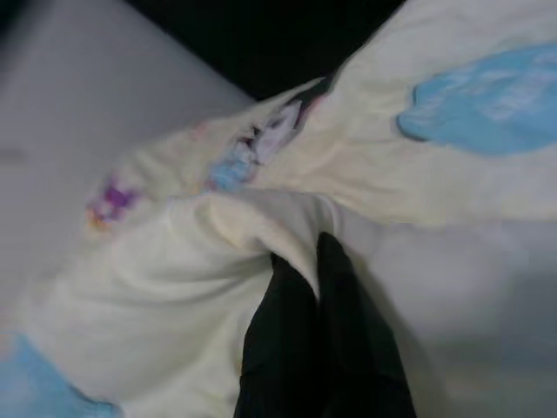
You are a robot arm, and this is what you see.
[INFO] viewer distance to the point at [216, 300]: 4.4 inches
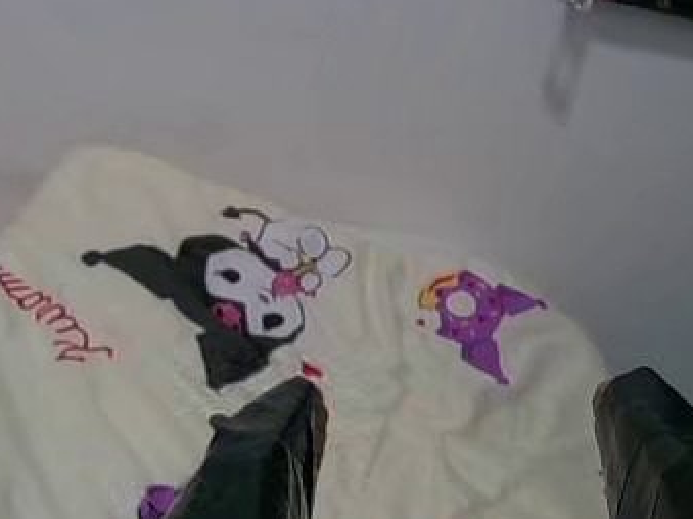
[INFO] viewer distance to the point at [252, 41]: 33.5 inches
